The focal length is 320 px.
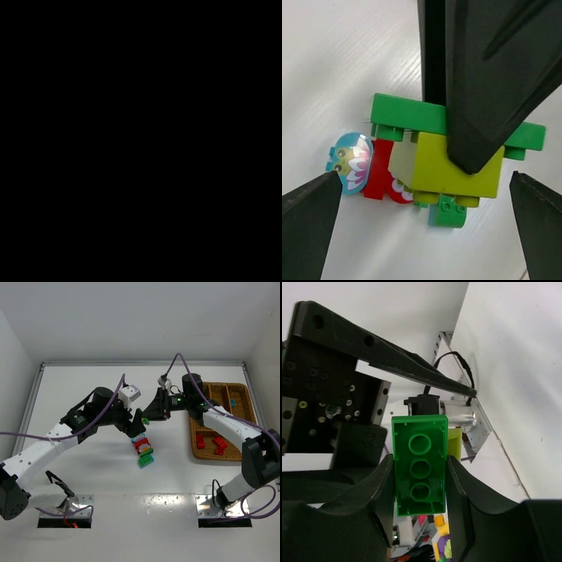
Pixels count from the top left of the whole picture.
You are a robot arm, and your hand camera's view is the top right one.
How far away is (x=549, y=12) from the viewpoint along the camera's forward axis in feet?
0.32

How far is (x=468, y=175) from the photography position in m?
0.11

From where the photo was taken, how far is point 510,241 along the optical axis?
38.1cm

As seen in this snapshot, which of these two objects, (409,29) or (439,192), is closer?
(439,192)

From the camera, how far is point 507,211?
1.265ft

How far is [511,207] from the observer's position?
388mm

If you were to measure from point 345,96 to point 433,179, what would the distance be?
0.28m

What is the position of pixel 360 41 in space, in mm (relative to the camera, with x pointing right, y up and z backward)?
(-72, 115, -378)

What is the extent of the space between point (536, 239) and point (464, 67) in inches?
2.63

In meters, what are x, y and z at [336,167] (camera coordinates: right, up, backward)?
(-0.085, -0.028, -0.323)

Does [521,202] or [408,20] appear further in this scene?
[408,20]

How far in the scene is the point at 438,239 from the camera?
1.194 feet

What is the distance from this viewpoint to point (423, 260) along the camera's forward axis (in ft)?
1.17

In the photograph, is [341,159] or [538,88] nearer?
[538,88]

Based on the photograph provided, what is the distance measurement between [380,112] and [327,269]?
0.953ft

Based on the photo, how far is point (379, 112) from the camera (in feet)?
0.32

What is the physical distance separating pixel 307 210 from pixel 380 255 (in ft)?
0.83
